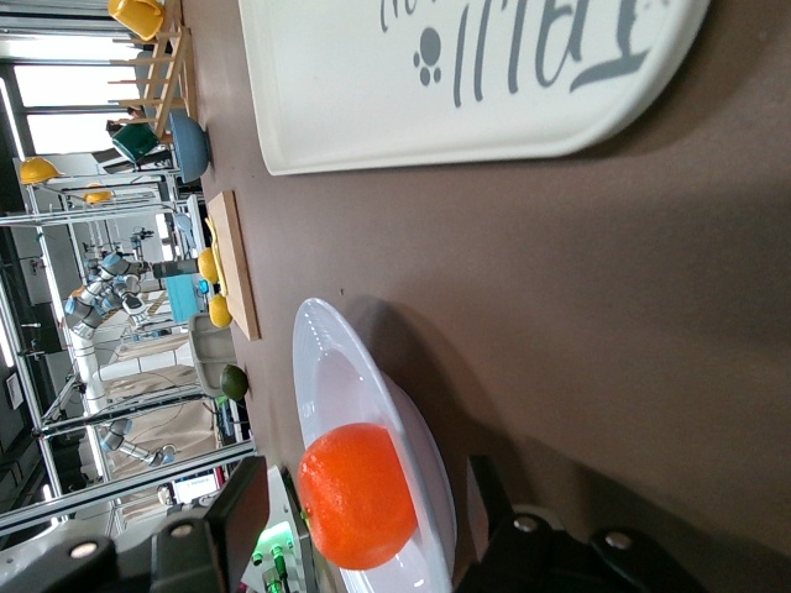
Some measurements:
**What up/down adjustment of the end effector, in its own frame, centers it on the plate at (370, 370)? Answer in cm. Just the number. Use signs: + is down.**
-2.8

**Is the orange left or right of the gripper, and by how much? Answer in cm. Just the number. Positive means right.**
-0.7

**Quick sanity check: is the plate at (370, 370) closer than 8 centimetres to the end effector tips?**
yes

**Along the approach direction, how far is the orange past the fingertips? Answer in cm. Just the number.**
5.0

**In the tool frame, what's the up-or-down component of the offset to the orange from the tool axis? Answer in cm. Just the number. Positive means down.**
3.6

